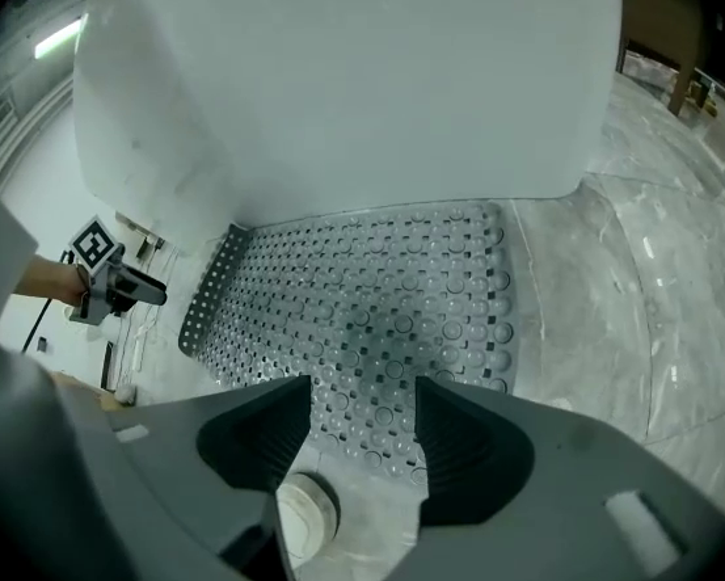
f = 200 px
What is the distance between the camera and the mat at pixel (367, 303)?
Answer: 10 in
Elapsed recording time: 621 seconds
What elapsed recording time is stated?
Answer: 621 seconds
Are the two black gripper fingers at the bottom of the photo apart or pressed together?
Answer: The two black gripper fingers are apart.
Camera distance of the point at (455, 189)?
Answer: 10 in
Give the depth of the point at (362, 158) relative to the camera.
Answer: 10 in
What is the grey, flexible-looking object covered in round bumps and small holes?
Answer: It is a textured mat, of the kind used to prevent slipping.
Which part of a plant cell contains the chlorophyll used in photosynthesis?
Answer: Chlorophyll is contained in the chloroplasts.
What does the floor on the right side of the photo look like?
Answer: The floor is pale grey and glossy, with a marble-like pattern.
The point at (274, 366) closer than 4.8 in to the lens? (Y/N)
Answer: N
